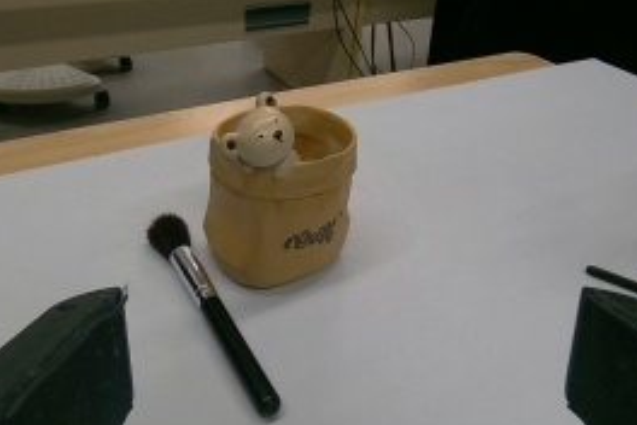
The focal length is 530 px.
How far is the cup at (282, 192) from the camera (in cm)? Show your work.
Physical span ≈ 7.4 cm
Edge pixels: (211, 184), (348, 201)
Span in the image = √((348 − 211)² + (201 − 184)²) = 138 px
Distance = focal length × physical span / span in the image = 530 × 7.4 / 138 = 28.4 cm
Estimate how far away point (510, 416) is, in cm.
24.3
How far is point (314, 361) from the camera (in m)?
0.261
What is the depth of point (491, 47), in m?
1.472
